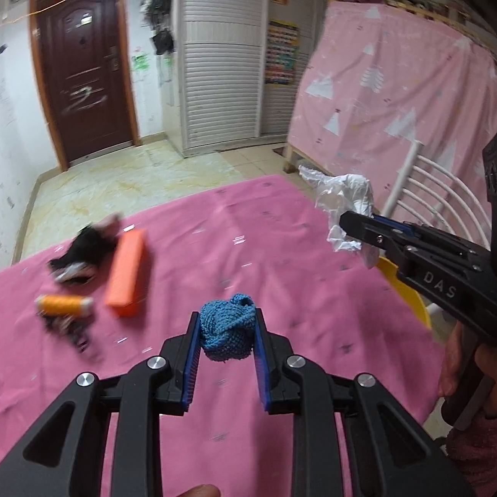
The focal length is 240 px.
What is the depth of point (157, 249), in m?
0.252
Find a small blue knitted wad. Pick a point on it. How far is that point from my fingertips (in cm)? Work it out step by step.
Where the fingertips would meet: pixel (225, 322), depth: about 13.1 cm
Small blue knitted wad: pixel (227, 323), depth: about 10.2 cm
Forward = object depth - fingertip depth = 10.2 - 13.1 = -2.9 cm
Right of the fingertips: about 0.1 cm
Down from the fingertips: about -0.7 cm
Total distance = sqrt(forward^2 + right^2 + down^2) = sqrt((-2.9)^2 + 0.1^2 + (-0.7)^2) = 3.0 cm
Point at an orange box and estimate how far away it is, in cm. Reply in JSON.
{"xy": [127, 285], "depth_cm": 19.3}
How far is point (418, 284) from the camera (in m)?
0.092
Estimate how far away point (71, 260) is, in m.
0.201
